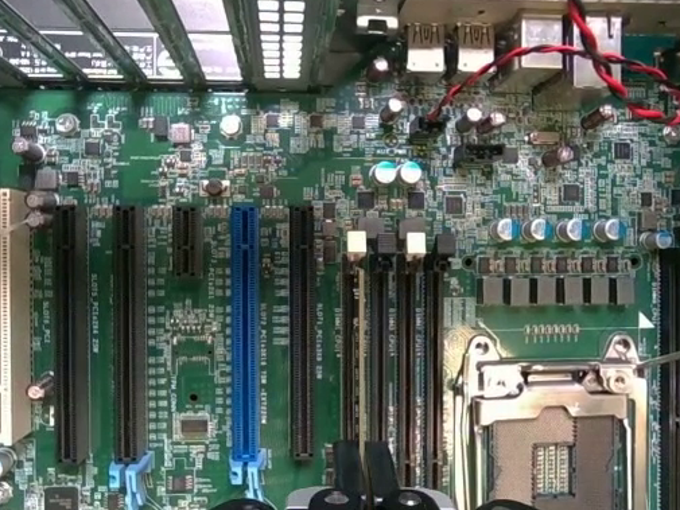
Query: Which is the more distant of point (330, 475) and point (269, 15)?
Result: point (330, 475)
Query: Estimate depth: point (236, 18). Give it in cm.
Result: 13.7
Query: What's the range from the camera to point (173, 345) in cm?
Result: 19.1
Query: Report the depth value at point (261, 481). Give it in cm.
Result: 19.4
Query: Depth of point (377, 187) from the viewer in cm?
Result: 20.0
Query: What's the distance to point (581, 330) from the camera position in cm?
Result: 20.7
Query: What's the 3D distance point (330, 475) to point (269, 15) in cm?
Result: 15.7
